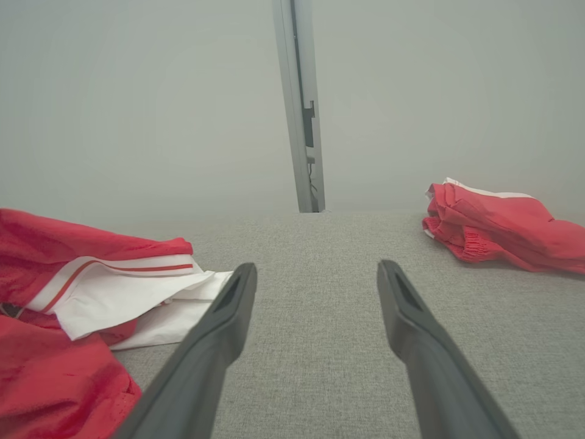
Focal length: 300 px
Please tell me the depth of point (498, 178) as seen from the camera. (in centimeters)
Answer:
~66.6 centimeters.
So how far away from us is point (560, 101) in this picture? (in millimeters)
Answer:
~582 millimeters.
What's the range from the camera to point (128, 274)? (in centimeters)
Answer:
~25.8 centimeters.
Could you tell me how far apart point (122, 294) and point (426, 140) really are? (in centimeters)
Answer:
~64.2 centimeters.
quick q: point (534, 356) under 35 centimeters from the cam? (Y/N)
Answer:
Y.
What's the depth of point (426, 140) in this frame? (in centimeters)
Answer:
~66.0 centimeters.
